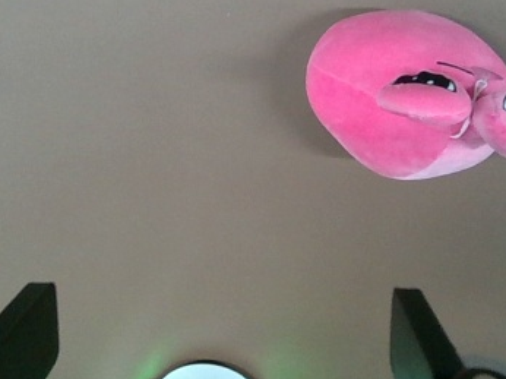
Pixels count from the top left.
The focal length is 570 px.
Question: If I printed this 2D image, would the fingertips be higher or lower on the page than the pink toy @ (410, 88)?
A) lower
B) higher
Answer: A) lower

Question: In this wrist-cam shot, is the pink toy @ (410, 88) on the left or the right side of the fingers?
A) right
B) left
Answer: A) right

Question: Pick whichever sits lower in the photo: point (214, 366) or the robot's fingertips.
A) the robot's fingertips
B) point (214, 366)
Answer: B) point (214, 366)

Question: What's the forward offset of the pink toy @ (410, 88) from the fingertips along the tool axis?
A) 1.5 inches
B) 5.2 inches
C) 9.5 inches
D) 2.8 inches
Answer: C) 9.5 inches

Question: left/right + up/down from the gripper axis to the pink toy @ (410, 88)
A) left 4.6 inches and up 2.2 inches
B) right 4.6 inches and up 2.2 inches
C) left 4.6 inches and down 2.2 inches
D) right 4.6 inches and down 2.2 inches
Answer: B) right 4.6 inches and up 2.2 inches

